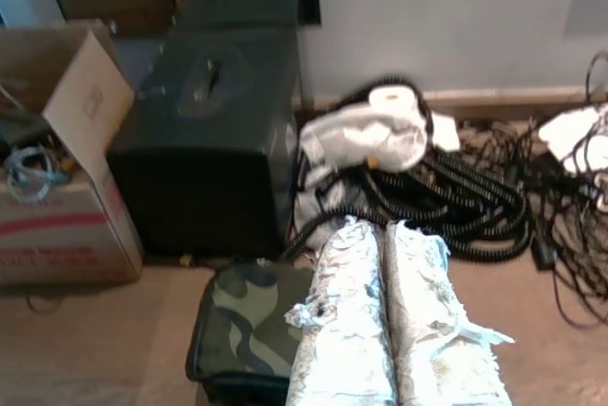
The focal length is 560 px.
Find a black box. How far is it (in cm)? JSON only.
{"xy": [201, 155], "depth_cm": 83.2}
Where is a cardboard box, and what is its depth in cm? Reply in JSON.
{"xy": [63, 239], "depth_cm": 91.1}
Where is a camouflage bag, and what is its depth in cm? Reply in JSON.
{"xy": [243, 349], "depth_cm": 69.1}
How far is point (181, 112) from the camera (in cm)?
89.5
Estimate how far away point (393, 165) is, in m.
1.036
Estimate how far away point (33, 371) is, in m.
0.896
